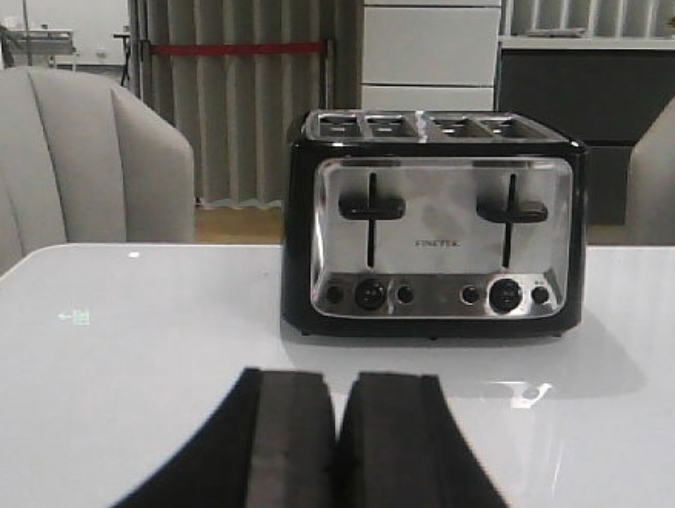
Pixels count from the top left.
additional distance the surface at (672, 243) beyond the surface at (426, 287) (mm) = 1140
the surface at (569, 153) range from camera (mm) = 622
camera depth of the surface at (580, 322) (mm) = 662
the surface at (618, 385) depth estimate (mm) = 585
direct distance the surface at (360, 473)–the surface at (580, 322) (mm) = 614
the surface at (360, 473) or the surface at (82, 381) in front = surface at (360, 473)
